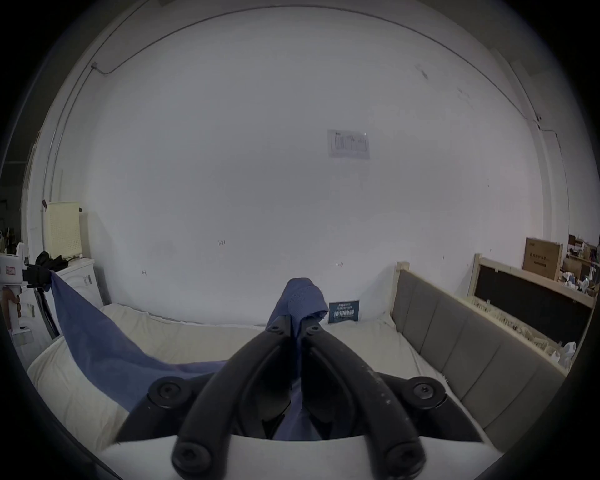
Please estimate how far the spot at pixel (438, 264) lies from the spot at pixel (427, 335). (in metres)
0.620 meters
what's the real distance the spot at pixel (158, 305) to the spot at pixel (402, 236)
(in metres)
1.621 meters
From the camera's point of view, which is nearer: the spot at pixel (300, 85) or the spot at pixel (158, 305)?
the spot at pixel (300, 85)
